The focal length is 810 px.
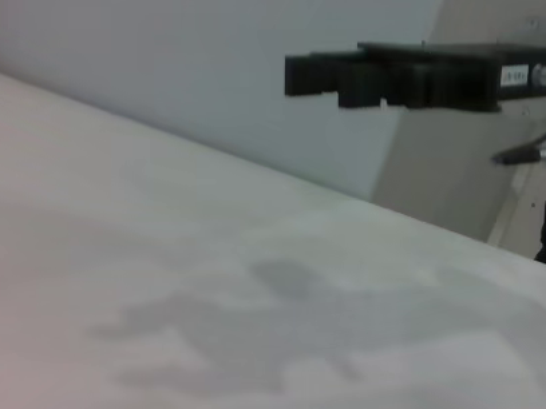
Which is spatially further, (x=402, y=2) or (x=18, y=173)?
(x=402, y=2)

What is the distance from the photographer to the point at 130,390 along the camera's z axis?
1.221 feet

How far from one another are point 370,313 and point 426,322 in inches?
1.62

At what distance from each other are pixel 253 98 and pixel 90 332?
37.9 cm

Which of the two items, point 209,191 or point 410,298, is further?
point 209,191

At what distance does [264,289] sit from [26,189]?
0.563 ft

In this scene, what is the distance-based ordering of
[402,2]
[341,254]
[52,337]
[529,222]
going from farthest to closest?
[529,222]
[402,2]
[341,254]
[52,337]

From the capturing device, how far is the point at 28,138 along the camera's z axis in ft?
2.085

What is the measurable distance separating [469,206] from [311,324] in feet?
4.502

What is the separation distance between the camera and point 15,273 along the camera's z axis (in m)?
0.439

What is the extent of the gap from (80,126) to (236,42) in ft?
0.507

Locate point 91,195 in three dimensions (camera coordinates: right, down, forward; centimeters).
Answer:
(-12.4, -0.6, 56.7)

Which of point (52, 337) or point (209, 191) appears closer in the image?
point (52, 337)

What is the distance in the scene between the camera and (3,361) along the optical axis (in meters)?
0.367

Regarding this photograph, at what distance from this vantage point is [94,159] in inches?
25.05

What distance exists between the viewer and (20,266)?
0.449 meters

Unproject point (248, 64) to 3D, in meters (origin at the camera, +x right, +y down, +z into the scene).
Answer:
(-0.022, -0.126, 0.734)

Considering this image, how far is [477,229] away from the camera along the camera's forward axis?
71.74 inches

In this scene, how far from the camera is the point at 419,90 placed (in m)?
0.337

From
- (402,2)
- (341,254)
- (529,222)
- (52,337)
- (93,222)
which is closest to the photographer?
(52,337)

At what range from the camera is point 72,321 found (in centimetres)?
41.2

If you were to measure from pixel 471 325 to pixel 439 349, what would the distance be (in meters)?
0.058

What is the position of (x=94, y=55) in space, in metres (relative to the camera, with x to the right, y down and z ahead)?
(-0.161, -0.136, 0.748)
